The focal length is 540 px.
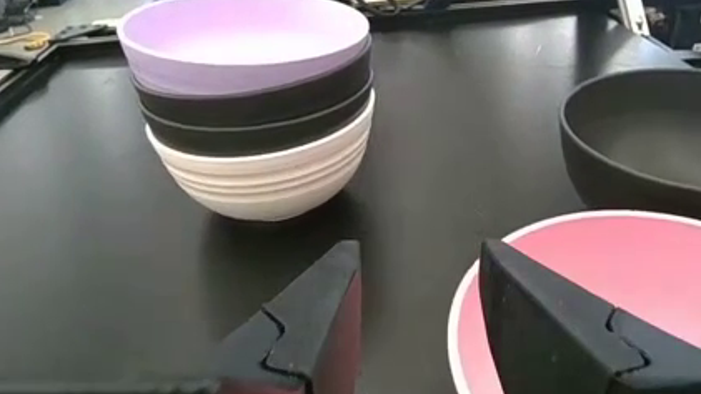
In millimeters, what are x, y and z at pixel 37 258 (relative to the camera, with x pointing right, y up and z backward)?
(-209, -41, -368)

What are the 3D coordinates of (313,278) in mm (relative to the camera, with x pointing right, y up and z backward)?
(-6, -13, -87)

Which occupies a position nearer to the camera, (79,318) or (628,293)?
(628,293)

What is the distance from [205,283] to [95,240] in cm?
10.1

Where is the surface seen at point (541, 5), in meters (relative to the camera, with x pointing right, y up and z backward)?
(0.261, 0.261, -0.711)

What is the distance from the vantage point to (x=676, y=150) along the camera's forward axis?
0.346 metres

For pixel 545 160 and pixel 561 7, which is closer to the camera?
pixel 545 160

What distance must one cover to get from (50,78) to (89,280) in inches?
16.07

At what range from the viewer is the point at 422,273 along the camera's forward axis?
320mm

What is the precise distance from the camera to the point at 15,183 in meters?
0.453

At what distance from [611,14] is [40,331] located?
2.313ft

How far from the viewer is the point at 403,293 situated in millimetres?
309

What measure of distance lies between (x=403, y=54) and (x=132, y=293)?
0.414 meters

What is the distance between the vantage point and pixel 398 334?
285 mm

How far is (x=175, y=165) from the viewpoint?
12.36 inches

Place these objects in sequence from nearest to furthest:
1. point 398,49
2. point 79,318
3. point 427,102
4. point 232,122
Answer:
1. point 232,122
2. point 79,318
3. point 427,102
4. point 398,49

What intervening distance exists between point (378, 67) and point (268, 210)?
0.316m

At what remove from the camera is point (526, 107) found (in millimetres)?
482

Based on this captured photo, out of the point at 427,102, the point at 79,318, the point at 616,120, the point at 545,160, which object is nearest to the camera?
the point at 79,318

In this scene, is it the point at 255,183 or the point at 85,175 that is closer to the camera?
the point at 255,183

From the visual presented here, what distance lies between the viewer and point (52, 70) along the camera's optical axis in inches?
26.56

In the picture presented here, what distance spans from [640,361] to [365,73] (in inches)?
10.84

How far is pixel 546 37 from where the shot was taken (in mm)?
629
